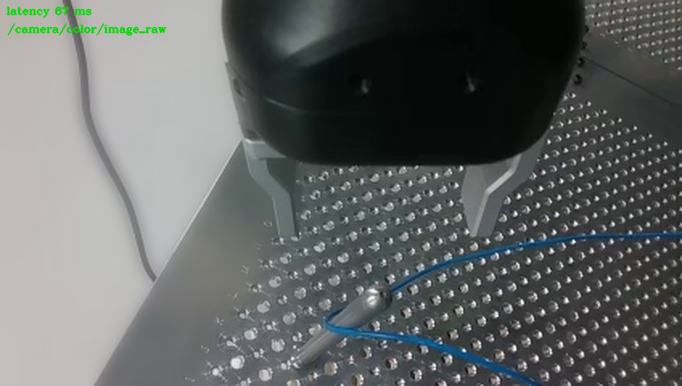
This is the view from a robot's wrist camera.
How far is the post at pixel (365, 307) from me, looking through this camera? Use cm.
21 cm
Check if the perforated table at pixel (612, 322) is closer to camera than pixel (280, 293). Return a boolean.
False
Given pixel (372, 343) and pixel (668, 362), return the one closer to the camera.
Pixel (372, 343)
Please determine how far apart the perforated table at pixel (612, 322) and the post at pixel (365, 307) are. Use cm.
31 cm
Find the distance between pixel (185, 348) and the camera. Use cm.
32 cm
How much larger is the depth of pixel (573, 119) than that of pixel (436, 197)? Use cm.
9 cm
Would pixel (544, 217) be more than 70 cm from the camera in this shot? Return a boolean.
False
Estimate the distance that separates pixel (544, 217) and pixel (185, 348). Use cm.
33 cm
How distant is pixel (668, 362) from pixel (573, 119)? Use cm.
25 cm
